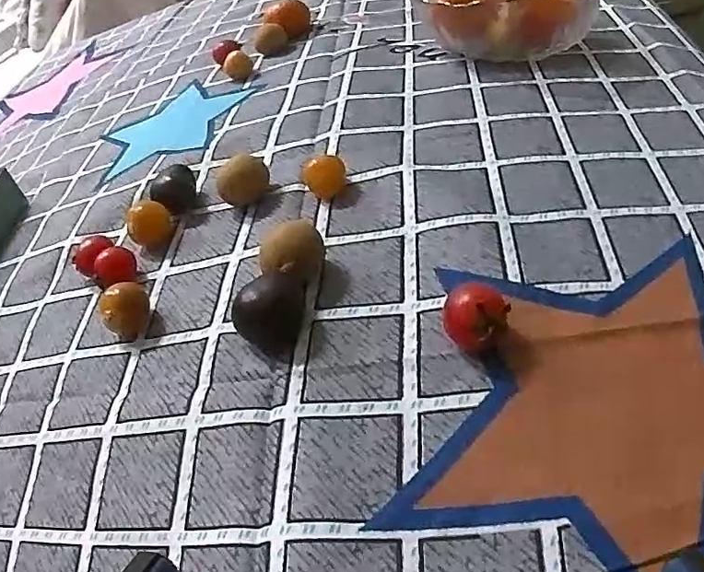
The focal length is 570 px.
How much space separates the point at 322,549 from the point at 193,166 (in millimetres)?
242

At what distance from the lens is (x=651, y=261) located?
199mm

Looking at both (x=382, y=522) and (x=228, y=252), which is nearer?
(x=382, y=522)

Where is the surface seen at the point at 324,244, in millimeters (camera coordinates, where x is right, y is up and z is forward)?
(-12, 18, 246)

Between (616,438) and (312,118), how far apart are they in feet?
0.823

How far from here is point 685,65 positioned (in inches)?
11.81

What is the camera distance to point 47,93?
1.894 feet

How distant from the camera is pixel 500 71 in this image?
329mm

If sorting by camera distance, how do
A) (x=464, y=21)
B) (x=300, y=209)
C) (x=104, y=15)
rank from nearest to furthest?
(x=300, y=209) < (x=464, y=21) < (x=104, y=15)

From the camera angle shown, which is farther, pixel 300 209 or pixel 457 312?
pixel 300 209

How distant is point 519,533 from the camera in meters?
0.141

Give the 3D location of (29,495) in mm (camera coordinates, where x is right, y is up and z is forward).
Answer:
(-134, -77, 192)

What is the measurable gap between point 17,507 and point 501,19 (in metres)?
0.353

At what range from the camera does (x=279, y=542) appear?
0.509 feet

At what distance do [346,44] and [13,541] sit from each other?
14.94 inches

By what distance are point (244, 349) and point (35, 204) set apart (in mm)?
257

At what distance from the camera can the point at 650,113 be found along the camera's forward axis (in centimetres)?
27.0

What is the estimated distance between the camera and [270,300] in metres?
0.201

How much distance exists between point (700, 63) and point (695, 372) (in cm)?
25.3

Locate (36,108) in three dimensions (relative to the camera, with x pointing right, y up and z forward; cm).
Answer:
(-35.6, 21.5, 55.0)

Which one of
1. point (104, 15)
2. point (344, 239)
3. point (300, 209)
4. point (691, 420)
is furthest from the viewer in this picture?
point (104, 15)

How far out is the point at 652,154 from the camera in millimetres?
246

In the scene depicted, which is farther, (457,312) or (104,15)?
(104,15)
